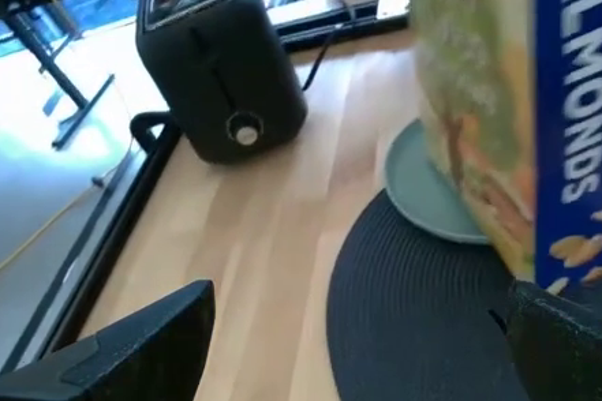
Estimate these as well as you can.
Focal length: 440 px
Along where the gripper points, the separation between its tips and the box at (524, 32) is 0.099 meters.
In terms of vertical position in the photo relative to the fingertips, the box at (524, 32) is further up.
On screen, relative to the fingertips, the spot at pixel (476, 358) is lower.
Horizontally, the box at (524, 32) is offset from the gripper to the right.
